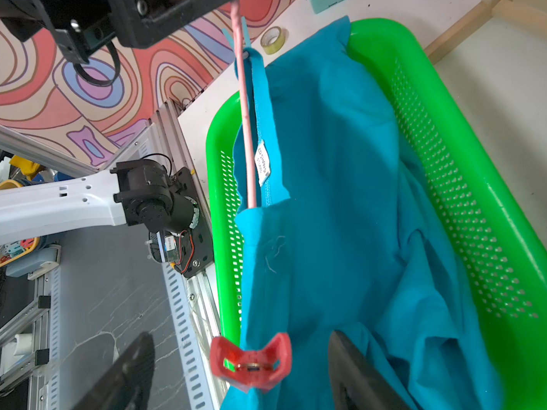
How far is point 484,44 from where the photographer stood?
1.125 ft

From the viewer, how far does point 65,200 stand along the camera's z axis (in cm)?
30.2

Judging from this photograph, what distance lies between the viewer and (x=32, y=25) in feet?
0.579

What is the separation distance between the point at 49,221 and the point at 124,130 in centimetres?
36.5

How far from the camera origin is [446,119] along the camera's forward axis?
0.800ft

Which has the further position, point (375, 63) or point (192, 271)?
point (192, 271)

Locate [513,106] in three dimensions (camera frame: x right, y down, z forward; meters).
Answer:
(0.257, -0.101, 0.313)

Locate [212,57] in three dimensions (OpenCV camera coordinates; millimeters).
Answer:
(-143, -321, 580)

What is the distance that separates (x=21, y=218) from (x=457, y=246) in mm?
481

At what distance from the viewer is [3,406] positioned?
53.8cm

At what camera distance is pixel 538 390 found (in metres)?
0.187

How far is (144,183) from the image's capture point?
33.8cm

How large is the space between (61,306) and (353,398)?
28.21 inches

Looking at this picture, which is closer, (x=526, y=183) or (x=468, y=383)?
(x=468, y=383)

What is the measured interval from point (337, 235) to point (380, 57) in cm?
20.2

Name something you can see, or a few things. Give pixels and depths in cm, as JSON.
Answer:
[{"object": "green basket", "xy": [525, 247], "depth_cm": 20.2}, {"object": "red clothespin", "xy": [250, 363], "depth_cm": 12.0}, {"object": "turquoise t-shirt", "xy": [345, 207], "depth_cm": 30.0}]

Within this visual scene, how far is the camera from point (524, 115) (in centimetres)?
30.7

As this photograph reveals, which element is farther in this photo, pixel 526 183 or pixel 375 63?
pixel 375 63
